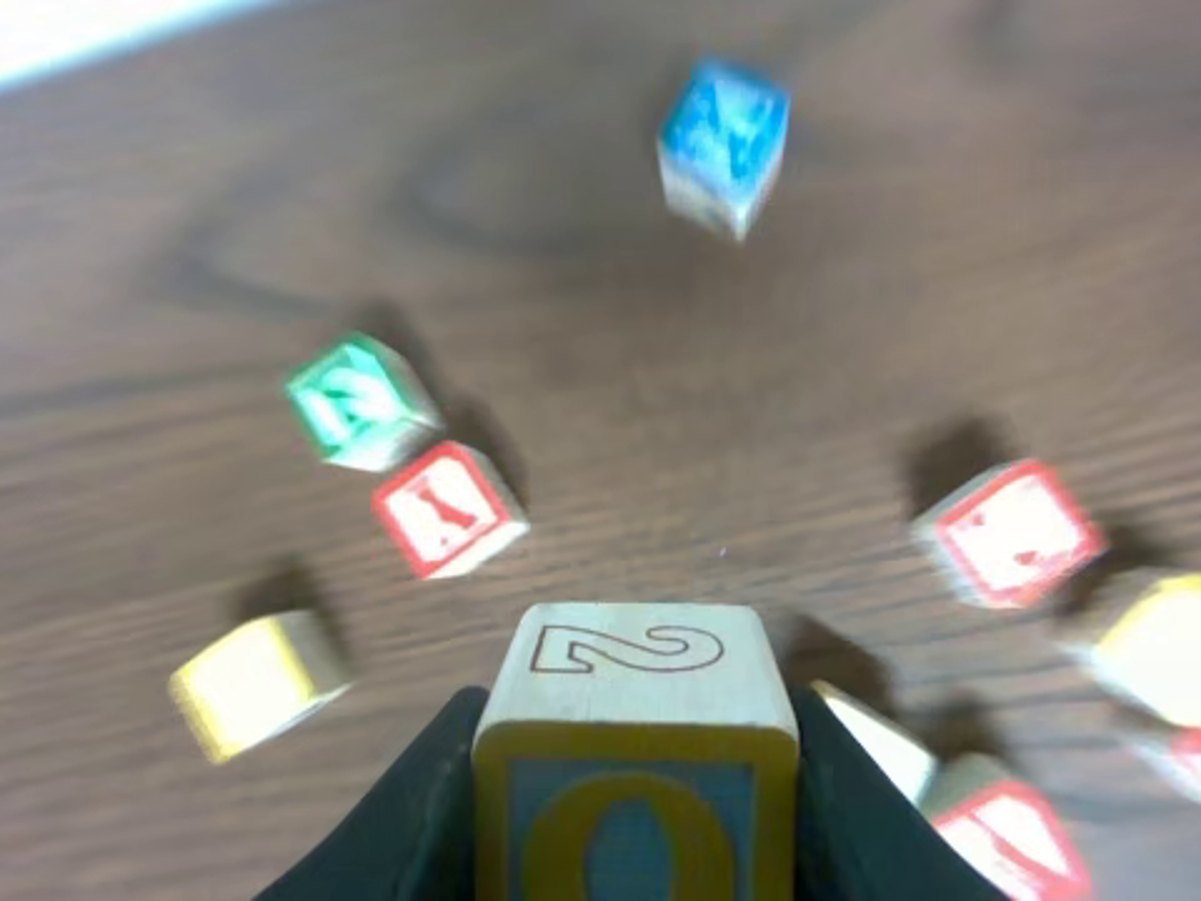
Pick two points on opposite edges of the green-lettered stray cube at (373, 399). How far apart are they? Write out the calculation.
True size ≈ 3.5 cm
Edge pixels: (315, 441), (411, 373)
Size in pixels = sqrt((411 - 315)^2 + (441 - 373)^2) = 118 px
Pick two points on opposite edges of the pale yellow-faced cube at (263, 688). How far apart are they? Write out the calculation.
True size ≈ 3.3 cm
Edge pixels: (231, 631), (287, 729)
Size in pixels = sqrt((287 - 231)^2 + (729 - 631)^2) = 113 px
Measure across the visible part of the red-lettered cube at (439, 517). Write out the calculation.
True size ≈ 3.5 cm
Edge pixels: (397, 547), (498, 477)
Size in pixels = sqrt((498 - 397)^2 + (547 - 477)^2) = 123 px
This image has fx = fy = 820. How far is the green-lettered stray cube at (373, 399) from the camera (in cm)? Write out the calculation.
Depth = focal length * true size / size in pixels = 820 * 3.5 / 118 = 24.3 cm
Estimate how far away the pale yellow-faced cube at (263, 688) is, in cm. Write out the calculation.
Depth = focal length * true size / size in pixels = 820 * 3.3 / 113 = 23.9 cm
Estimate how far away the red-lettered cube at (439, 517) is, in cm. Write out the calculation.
Depth = focal length * true size / size in pixels = 820 * 3.5 / 123 = 23.3 cm
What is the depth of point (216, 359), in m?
0.279
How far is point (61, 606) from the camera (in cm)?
27.6
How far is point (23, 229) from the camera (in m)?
0.293
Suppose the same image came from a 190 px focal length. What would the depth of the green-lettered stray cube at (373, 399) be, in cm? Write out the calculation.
Depth = focal length * true size / size in pixels = 190 * 3.5 / 118 = 5.6 cm
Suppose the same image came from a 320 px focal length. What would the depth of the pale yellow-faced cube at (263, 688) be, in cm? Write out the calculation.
Depth = focal length * true size / size in pixels = 320 * 3.3 / 113 = 9.3 cm
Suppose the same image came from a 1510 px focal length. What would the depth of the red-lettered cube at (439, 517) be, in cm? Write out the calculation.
Depth = focal length * true size / size in pixels = 1510 * 3.5 / 123 = 43.0 cm
